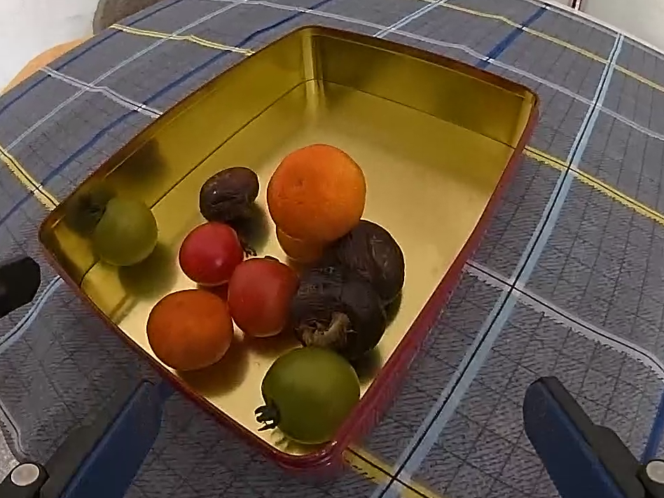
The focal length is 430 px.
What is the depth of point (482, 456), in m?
0.16
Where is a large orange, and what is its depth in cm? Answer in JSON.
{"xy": [316, 192], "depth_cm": 16.3}
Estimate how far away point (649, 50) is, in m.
0.39
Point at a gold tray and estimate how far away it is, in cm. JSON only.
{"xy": [436, 132], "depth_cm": 27.3}
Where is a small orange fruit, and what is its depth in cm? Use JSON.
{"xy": [188, 325], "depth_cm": 16.4}
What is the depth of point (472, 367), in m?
0.18
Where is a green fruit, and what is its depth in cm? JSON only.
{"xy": [312, 388], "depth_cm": 14.7}
